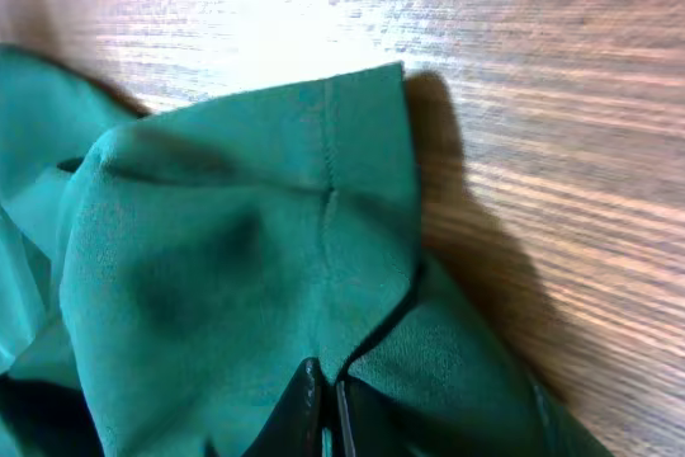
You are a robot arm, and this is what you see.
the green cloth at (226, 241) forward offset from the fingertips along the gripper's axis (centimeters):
3.8
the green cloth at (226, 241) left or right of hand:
left
